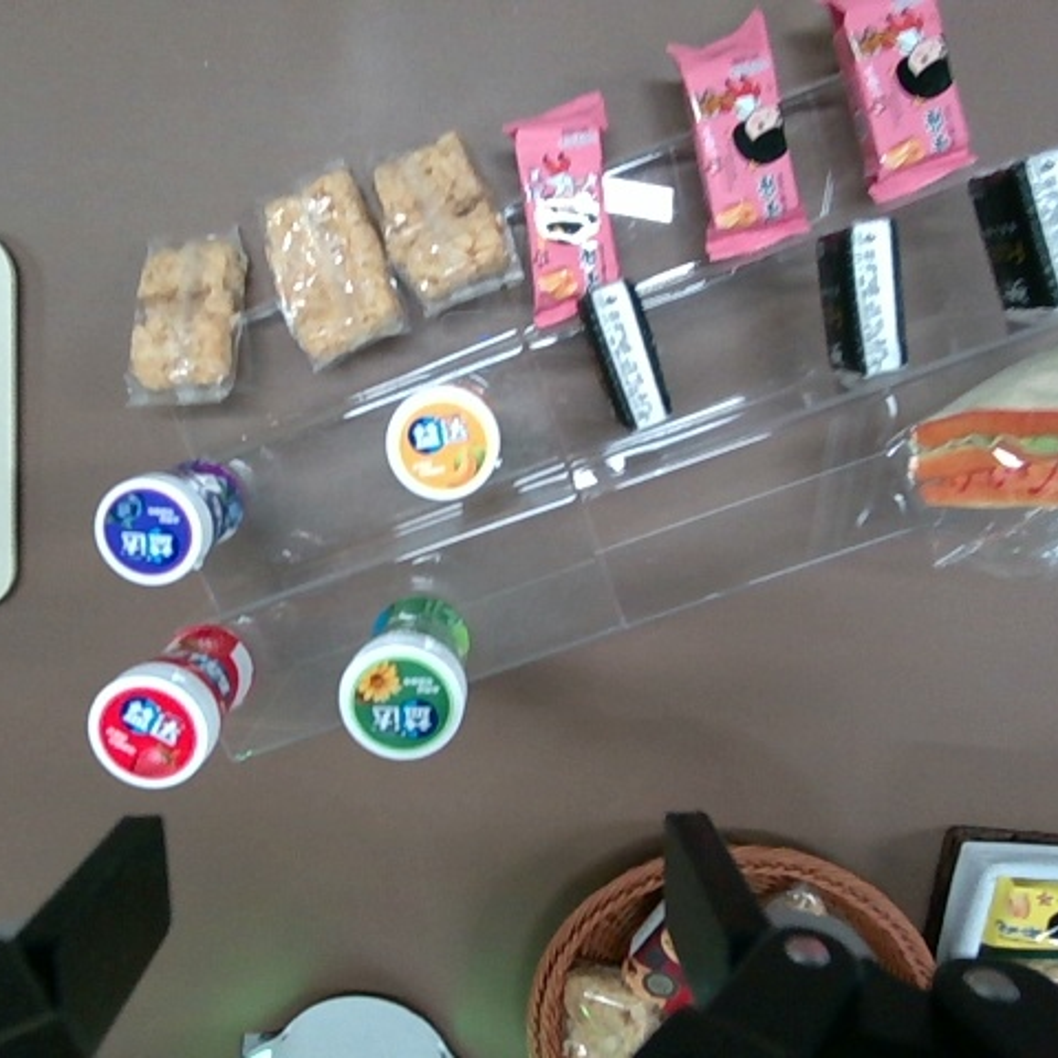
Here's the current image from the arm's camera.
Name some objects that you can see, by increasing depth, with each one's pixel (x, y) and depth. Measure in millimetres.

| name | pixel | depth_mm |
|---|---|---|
| black wrapped snack | [860, 272] | 415 |
| black wrapped snack | [618, 327] | 422 |
| pink snack packet | [895, 69] | 464 |
| pink snack packet | [732, 91] | 470 |
| pink snack packet | [558, 153] | 480 |
| brown wicker basket | [602, 926] | 621 |

